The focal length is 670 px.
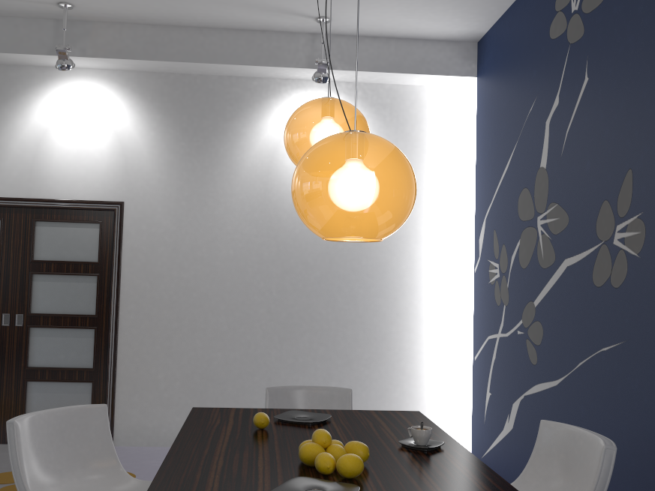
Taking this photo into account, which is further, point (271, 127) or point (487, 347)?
point (271, 127)

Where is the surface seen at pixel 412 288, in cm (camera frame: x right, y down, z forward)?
(74, 38, 584)

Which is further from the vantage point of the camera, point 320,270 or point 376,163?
point 320,270

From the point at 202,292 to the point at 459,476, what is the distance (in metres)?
3.79

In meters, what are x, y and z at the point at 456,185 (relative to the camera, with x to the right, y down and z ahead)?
(1.14, -0.53, 5.93)

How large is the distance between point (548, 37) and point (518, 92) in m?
0.54

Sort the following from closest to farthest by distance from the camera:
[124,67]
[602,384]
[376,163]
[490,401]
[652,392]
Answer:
[376,163] < [652,392] < [602,384] < [490,401] < [124,67]

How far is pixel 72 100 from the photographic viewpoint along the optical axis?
5639 mm

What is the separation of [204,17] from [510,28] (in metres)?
2.36

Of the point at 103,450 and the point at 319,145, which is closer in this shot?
the point at 319,145

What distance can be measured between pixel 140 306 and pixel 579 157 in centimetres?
364

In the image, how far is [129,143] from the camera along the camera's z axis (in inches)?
223

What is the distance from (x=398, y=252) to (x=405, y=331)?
0.69 m

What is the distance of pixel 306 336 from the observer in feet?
18.8

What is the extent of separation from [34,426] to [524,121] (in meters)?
3.57

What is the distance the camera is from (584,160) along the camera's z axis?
12.3 feet

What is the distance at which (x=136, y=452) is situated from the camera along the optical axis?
534 cm

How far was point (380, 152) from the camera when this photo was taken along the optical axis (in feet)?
5.83

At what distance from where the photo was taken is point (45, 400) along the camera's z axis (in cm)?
551

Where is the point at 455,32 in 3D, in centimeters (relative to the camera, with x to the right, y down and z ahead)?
(104, -175, 550)

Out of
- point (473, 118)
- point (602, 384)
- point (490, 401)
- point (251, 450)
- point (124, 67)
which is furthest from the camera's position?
point (473, 118)

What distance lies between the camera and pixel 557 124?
4119mm

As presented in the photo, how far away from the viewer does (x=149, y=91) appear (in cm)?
571
